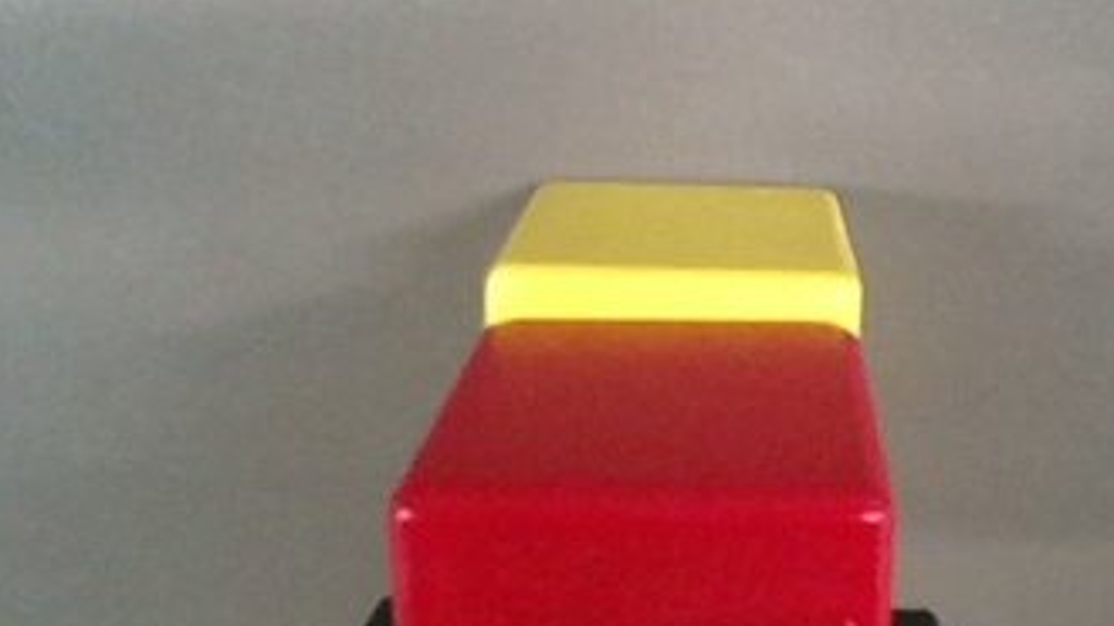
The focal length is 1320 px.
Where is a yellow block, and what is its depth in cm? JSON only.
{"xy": [675, 252], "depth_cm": 18.8}
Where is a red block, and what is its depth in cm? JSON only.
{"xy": [638, 560], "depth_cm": 13.0}
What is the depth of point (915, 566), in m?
0.24
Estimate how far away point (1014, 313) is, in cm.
23.1
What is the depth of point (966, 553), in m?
0.24
